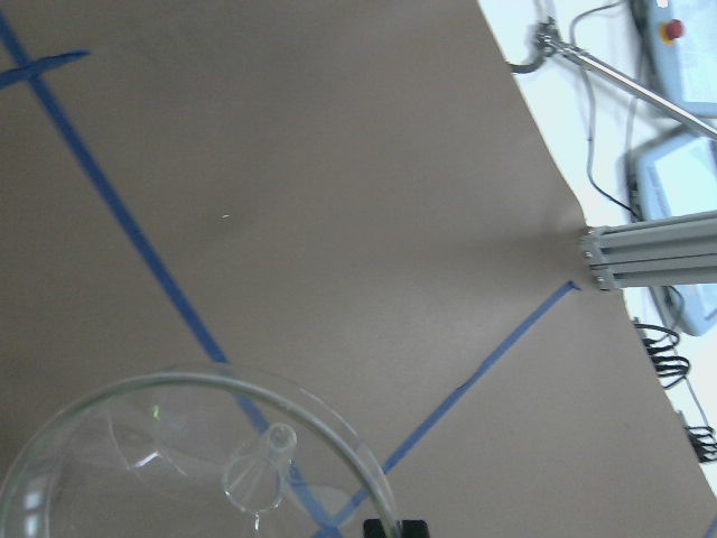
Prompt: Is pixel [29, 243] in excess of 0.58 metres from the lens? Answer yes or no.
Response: No

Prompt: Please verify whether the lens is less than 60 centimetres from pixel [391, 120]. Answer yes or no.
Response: Yes

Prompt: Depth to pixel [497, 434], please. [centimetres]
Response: 49.6

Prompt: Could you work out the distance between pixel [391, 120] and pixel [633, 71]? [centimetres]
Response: 54.7

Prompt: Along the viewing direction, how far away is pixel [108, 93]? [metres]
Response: 0.362

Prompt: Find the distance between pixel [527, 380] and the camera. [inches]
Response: 20.4

